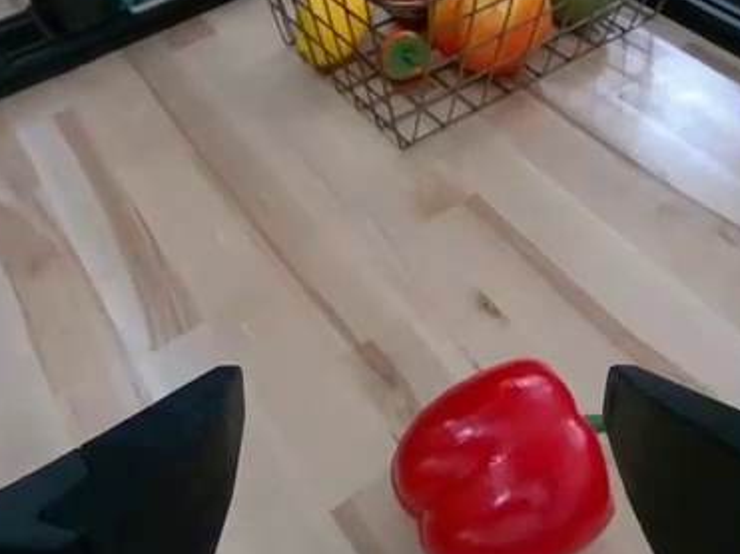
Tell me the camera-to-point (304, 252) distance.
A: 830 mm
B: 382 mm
B: 382 mm
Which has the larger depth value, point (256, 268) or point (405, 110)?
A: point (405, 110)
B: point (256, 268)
A: point (405, 110)
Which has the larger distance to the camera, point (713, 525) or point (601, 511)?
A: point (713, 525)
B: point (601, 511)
B: point (601, 511)
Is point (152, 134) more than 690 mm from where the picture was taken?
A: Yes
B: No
B: No
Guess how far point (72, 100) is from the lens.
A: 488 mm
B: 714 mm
A: 488 mm
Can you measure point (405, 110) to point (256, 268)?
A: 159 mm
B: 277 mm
A: 159 mm
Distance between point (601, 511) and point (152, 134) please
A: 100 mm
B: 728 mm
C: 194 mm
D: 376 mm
D: 376 mm
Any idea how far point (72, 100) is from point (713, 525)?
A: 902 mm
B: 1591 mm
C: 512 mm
C: 512 mm
